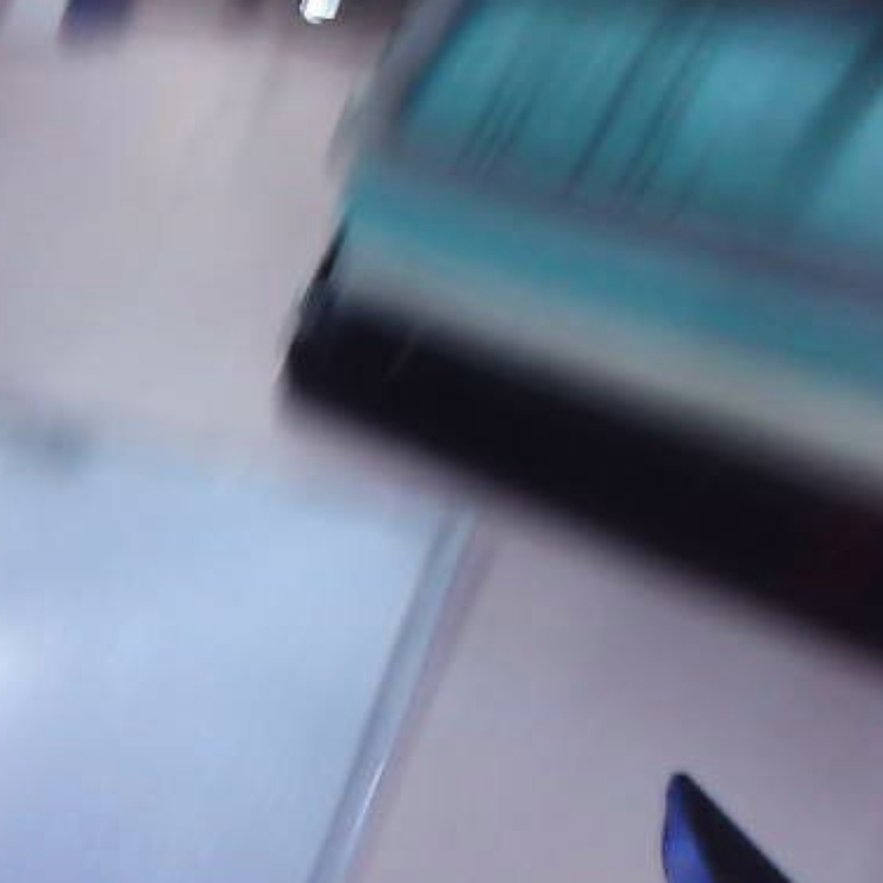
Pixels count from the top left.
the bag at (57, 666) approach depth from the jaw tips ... 22.4 cm
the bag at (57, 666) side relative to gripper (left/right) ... Left
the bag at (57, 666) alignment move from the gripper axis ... 12.4 cm to the left / 22.4 cm down
